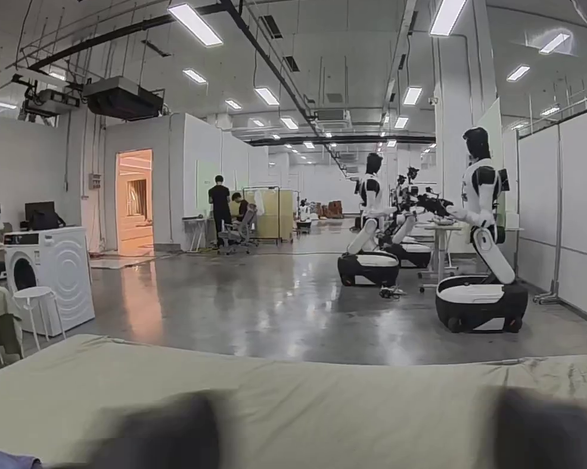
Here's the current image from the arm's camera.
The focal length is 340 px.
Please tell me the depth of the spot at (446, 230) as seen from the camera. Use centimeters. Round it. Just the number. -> 365
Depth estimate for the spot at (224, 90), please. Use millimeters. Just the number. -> 8803
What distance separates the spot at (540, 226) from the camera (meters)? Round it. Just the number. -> 3.02
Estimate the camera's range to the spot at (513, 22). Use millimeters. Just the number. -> 5386
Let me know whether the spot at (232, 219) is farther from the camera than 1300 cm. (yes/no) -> no
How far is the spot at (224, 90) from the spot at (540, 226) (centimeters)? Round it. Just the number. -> 834
